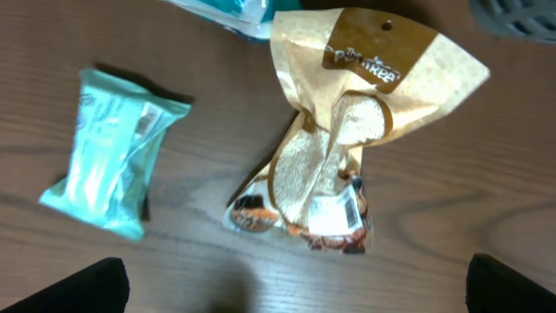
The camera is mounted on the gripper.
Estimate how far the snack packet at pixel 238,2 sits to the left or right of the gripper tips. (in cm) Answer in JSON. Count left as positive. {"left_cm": 3.0}
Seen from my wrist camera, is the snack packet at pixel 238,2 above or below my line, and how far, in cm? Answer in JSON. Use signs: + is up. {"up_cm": 7.1}
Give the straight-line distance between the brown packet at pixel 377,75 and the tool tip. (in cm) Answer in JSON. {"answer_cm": 21.1}
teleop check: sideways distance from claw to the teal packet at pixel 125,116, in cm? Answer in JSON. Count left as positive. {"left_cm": 12.1}
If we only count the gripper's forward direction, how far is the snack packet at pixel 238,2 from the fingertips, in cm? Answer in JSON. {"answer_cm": 18.1}
